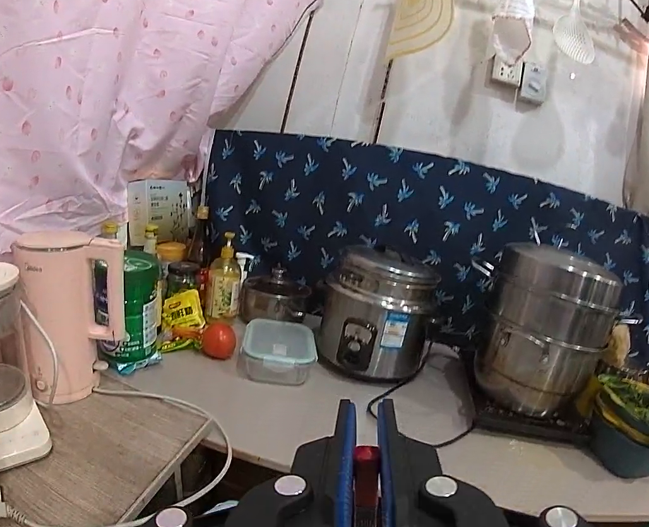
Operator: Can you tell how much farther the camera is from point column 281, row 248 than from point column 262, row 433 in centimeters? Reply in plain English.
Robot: Point column 281, row 248 is 56.2 centimetres farther back.
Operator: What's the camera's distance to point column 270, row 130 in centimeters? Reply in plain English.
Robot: Estimated at 116.2 centimetres.
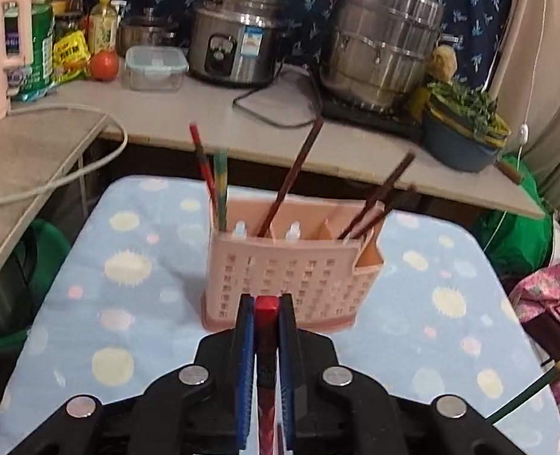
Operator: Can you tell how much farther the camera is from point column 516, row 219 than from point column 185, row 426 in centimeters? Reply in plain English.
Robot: Point column 516, row 219 is 86.4 centimetres farther back.
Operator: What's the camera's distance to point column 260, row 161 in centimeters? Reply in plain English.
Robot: Estimated at 67.0 centimetres.
